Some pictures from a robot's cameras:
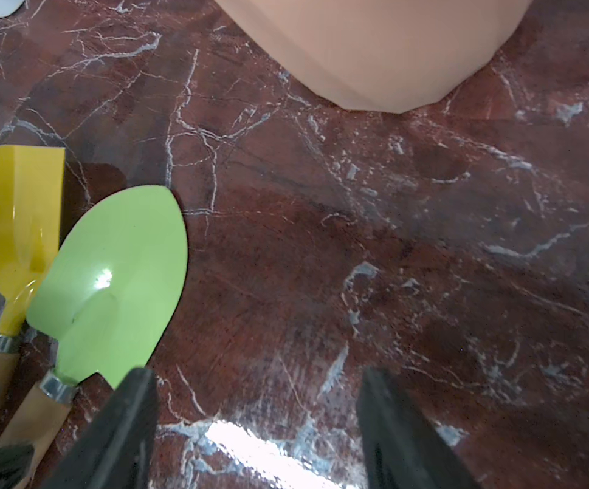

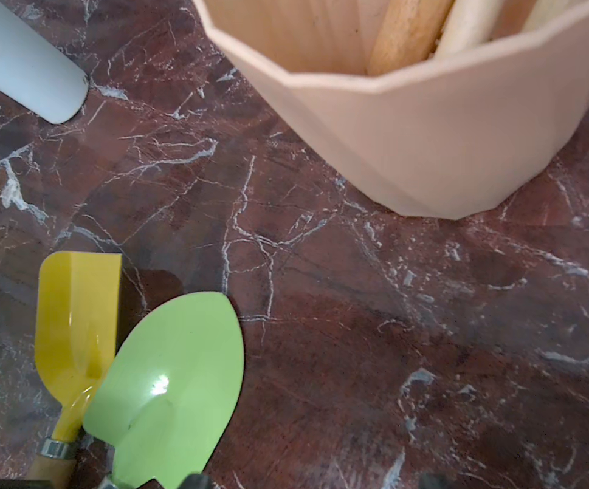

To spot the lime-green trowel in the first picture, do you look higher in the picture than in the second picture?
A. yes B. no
A
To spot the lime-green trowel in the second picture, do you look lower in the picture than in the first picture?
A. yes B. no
A
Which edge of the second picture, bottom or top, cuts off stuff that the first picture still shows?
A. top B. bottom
B
